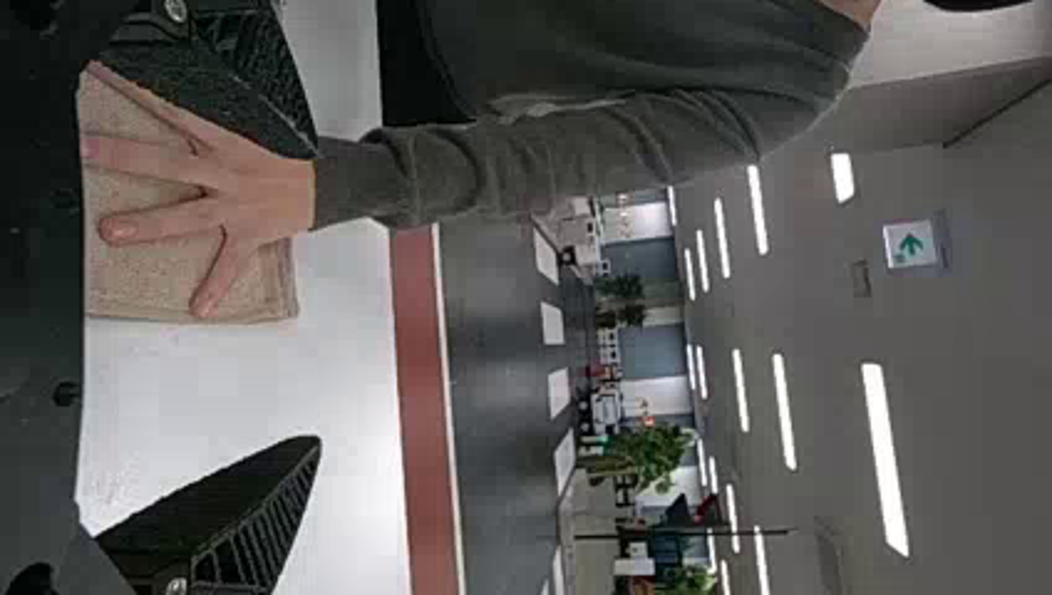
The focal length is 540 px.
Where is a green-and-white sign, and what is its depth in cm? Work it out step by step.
Location: (914, 246)
Edges: (911, 222), (914, 267)
Apparent span = sqrt((914 - 911)^2 + (267 - 222)^2) = 45 px
True span ≈ 23.1 cm
Depth = focal length * true span / apparent span = 540 * 23.1 / 45 = 277.2 cm
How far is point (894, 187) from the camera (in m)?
3.198
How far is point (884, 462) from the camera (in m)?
3.626
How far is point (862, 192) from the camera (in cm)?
362.5
